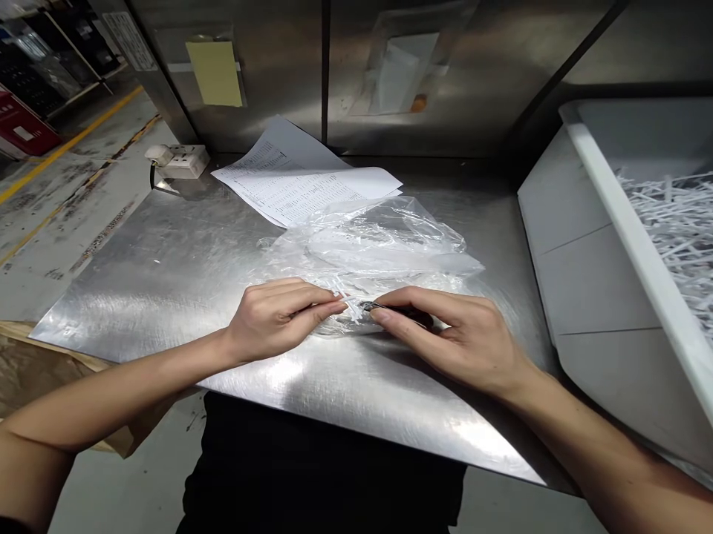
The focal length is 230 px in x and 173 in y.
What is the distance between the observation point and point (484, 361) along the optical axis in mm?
209

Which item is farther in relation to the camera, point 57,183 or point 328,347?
point 57,183

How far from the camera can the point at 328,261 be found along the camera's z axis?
12.94 inches

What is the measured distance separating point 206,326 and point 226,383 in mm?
90

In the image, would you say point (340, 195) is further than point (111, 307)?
Yes

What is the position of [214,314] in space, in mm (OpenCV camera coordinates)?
(-181, 85, 264)

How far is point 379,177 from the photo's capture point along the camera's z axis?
0.416 m

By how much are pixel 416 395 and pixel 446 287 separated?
0.525 ft

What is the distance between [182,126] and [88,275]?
1.309 ft

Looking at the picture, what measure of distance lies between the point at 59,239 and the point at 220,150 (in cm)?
182.0

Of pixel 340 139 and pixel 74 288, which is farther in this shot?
pixel 340 139

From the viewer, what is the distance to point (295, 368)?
254 millimetres

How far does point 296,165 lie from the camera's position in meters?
0.429

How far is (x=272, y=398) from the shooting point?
9.26 inches

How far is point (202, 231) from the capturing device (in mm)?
327

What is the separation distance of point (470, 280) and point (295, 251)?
225 millimetres

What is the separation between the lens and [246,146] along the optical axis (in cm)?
43.2

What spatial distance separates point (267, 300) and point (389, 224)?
0.241m

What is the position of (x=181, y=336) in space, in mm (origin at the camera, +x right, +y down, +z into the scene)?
(-218, 120, 244)

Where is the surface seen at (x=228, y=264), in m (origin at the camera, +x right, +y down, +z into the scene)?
(-0.185, -0.005, 0.305)

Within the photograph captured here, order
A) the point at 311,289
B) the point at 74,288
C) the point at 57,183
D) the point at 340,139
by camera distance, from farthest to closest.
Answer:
1. the point at 57,183
2. the point at 340,139
3. the point at 74,288
4. the point at 311,289

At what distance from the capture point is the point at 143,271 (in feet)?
0.907

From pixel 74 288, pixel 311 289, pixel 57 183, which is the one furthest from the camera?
pixel 57 183
